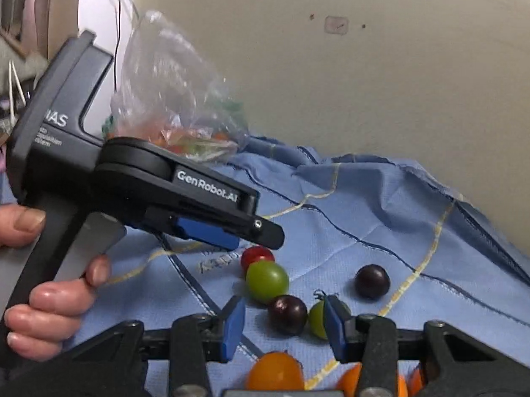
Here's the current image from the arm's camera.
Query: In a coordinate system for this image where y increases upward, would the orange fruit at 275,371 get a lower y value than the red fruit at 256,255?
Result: Yes
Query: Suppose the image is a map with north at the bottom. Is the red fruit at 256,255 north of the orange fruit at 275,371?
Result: No
